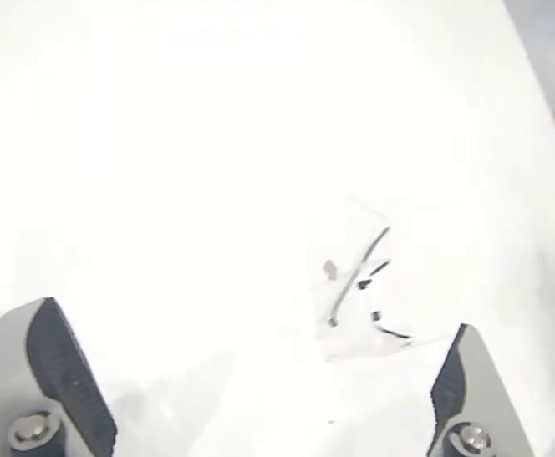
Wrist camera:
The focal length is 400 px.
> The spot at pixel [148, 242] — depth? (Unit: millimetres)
203 millimetres
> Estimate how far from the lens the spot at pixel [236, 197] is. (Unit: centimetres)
25 centimetres
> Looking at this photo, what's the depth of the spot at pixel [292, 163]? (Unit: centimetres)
28 centimetres
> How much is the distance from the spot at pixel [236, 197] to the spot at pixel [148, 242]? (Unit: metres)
0.06 metres
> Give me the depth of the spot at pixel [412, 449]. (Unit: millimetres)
255 millimetres
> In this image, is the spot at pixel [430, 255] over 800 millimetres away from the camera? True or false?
false
